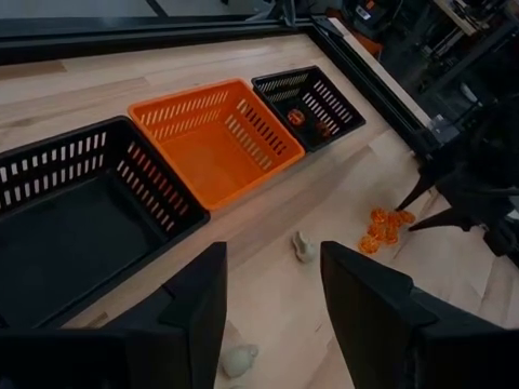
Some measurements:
Robot, how far forward along the tool axis is the black basket at 37,223 from your fingertips?
A: 19.9 centimetres
B: 28.1 centimetres
C: 14.1 centimetres
C: 14.1 centimetres
Robot, how far forward along the tool axis is the orange basket at 225,144 from your fingertips?
A: 30.5 centimetres
B: 52.6 centimetres
A: 30.5 centimetres
Which way is the orange basket at 225,144 from the gripper, left or right?
A: left
B: right
A: left
What's the lateral misalignment of the black basket at 37,223 relative to the jaws?
A: left: 16.9 centimetres
B: right: 16.9 centimetres
A: left: 16.9 centimetres
